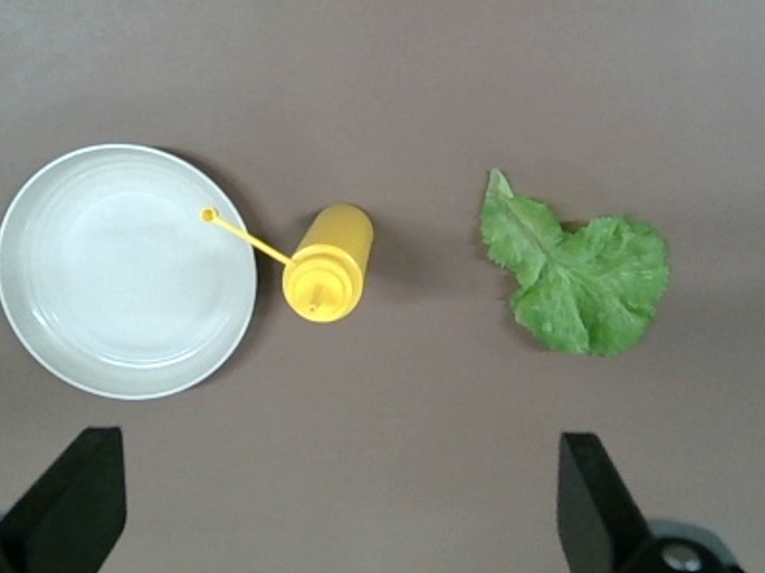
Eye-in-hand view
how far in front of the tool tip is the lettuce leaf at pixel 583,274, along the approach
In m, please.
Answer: 0.393 m.
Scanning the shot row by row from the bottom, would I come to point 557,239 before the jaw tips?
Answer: No.
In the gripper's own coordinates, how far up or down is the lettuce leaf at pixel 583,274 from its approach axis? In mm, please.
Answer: Down: 57 mm.
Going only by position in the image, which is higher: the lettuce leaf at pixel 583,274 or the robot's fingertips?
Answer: The lettuce leaf at pixel 583,274.
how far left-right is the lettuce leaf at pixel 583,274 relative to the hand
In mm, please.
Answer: Right: 155 mm.
